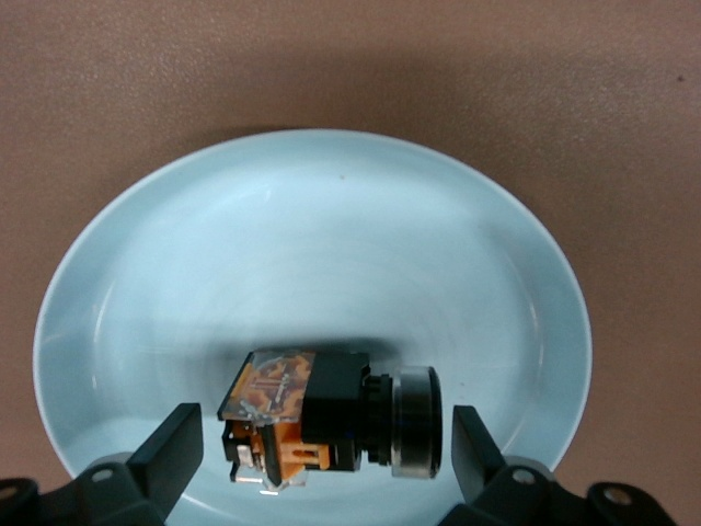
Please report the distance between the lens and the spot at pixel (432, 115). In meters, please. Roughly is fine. About 0.13 meters from the camera.
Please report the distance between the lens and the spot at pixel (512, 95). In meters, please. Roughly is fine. About 0.13 meters from the camera.
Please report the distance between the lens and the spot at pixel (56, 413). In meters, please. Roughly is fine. About 0.14 meters from the camera.
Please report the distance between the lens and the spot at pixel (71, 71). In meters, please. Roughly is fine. About 0.12 meters from the camera.
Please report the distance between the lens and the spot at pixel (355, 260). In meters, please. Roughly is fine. About 0.14 meters from the camera.
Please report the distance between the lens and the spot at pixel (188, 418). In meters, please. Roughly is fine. About 0.14 meters from the camera.
